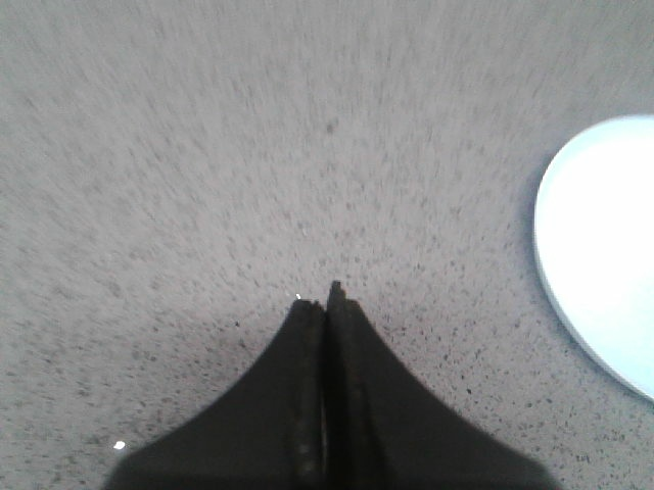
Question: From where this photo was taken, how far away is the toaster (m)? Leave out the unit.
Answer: No toaster in this image.

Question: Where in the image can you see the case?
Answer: Case not found.

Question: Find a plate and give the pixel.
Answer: (603, 287)

